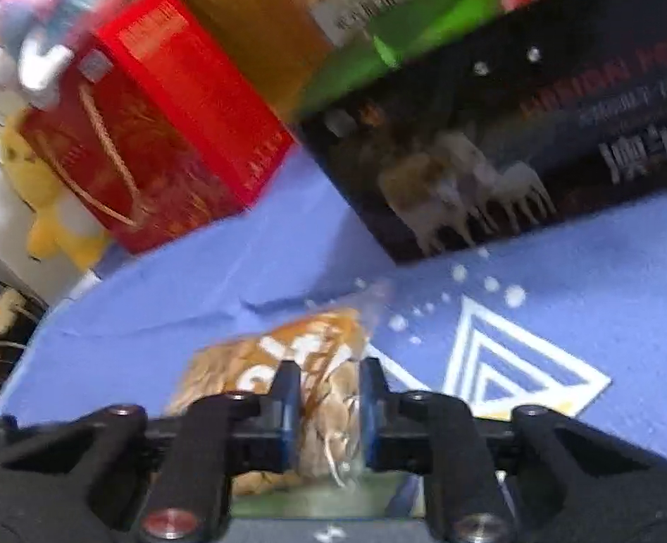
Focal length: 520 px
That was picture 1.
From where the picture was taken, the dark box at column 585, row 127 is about 16 centimeters away.
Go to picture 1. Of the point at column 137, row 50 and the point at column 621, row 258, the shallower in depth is the point at column 621, row 258.
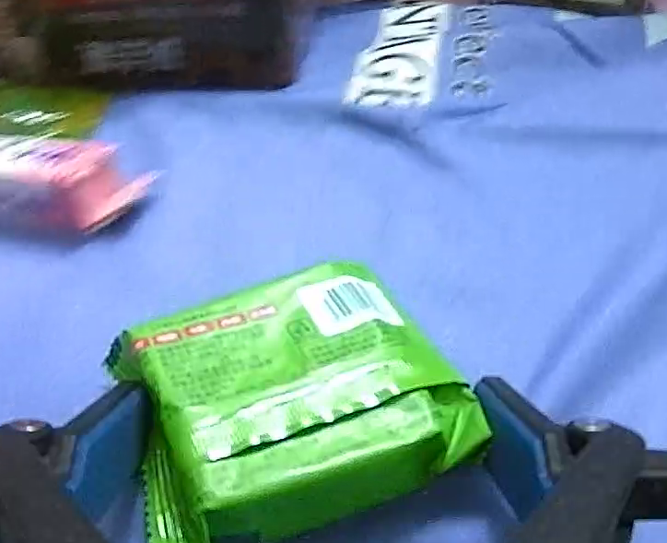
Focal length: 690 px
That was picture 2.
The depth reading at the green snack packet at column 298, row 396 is 13 centimeters.
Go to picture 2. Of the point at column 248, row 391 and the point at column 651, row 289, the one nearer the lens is the point at column 248, row 391.
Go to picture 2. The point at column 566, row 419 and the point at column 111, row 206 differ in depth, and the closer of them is the point at column 566, row 419.
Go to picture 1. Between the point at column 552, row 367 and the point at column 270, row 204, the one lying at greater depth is the point at column 270, row 204.
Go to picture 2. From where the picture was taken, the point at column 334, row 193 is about 23 centimeters away.
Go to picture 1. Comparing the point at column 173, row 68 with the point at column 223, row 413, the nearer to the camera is the point at column 223, row 413.
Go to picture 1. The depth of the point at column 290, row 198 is 38 centimeters.
